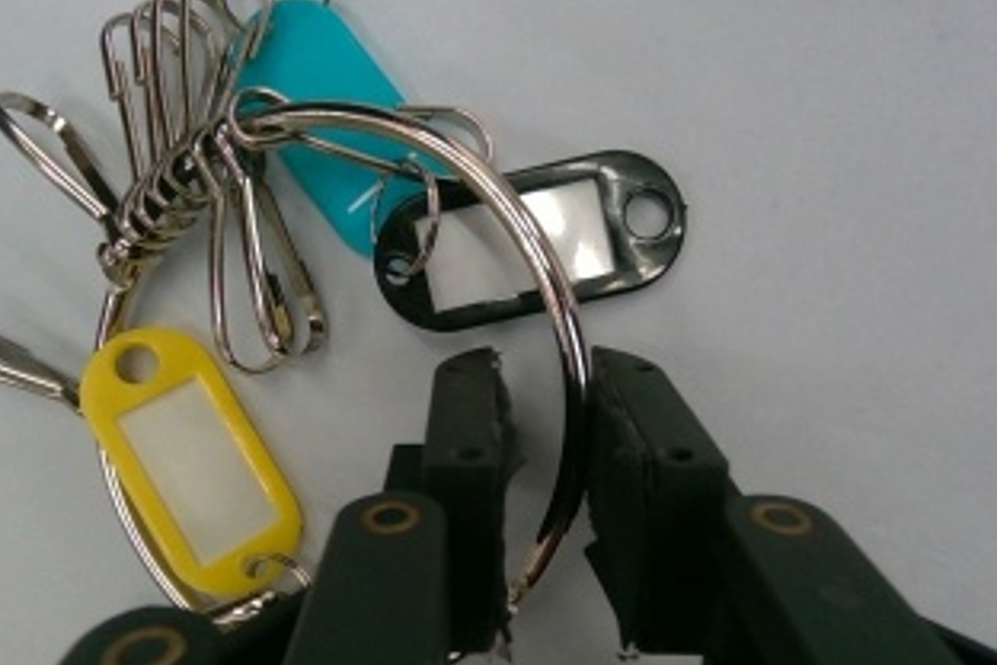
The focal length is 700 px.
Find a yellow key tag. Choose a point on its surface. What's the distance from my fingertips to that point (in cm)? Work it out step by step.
Where the fingertips would meet: at (539, 407), depth ≈ 11.2 cm
Yellow key tag: at (209, 497), depth ≈ 11.5 cm
Forward = object depth − fingertip depth = 11.5 − 11.2 = 0.3 cm
Right of the fingertips ≈ -5.5 cm
Down from the fingertips ≈ 1.5 cm
Straight-line distance = √(forward² + right² + down²) = √(0.3² + (-5.5)² + 1.5²) = 5.7 cm
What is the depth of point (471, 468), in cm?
7.0
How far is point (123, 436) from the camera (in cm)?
11.4
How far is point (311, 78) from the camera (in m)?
0.111
